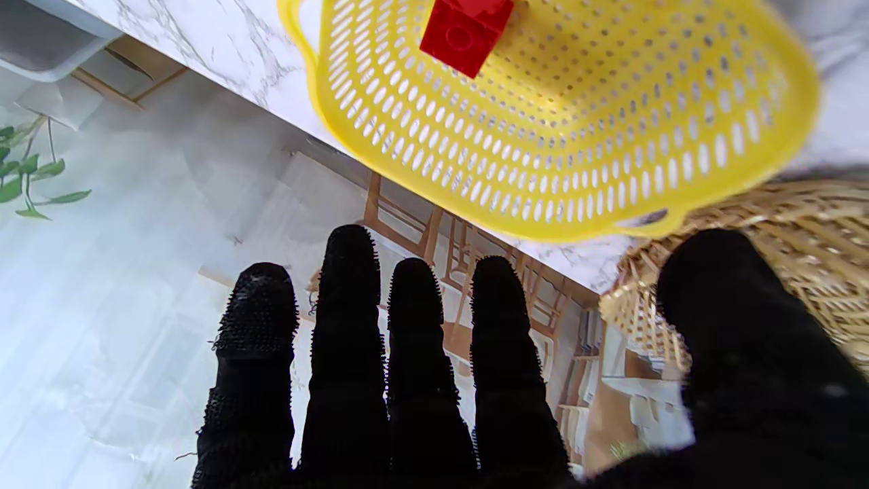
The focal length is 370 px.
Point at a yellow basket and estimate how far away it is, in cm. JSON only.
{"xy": [635, 109], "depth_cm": 17.8}
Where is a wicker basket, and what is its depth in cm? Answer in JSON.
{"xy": [801, 218], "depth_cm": 17.5}
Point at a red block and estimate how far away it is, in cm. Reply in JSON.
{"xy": [466, 26], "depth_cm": 16.2}
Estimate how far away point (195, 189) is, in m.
0.520
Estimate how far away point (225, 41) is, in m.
0.275
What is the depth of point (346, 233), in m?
0.108
